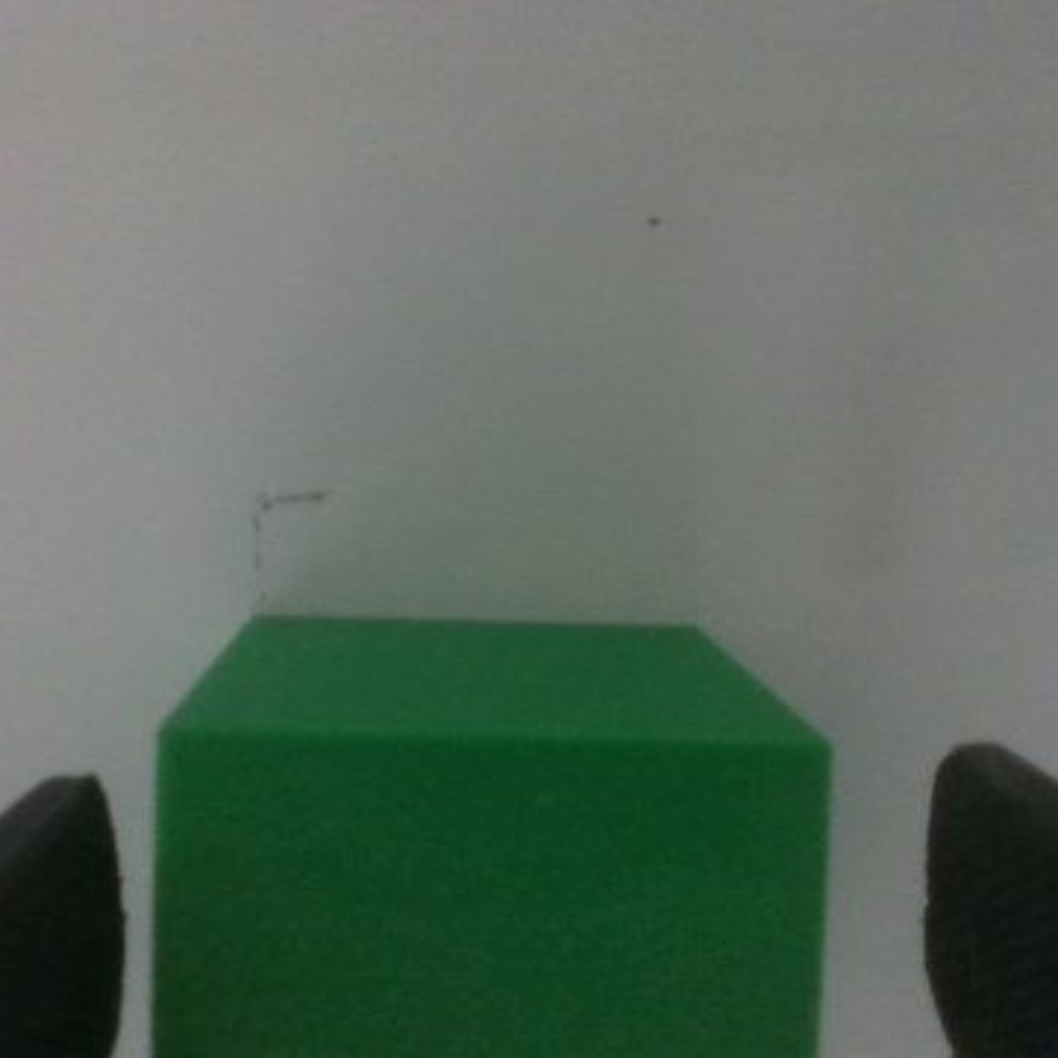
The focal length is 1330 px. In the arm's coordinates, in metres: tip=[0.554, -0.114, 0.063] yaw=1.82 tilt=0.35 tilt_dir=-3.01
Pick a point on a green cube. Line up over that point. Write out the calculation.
Green cube: pixel (495, 812)
Spot straight below the gripper: (546, 855)
Error right in the picture ≈ -0.005 m
Error up in the picture ≈ 0.006 m
Picture right, in the arm's axes = (cos(yaw), sin(yaw)) = (cos(1.82), sin(1.82)) = (-0.247, 0.969)
Picture up, in the arm's axes = (-sin(yaw), cos(yaw)) = (-0.969, -0.247)
Move = error right * picture right + error up * picture up = -0.005 * (-0.247, 0.969) + 0.006 * (-0.969, -0.247) = (-0.005, -0.006) m
New position = tip + move = (0.554, -0.114) + (-0.005, -0.006) = (0.549, -0.120) m
Length of the move = sqrt((-0.005)^2 + (-0.006)^2) = 0.008 m
Lined up before the move (within 0.02 m)? 0.008 < 0.02, so yes
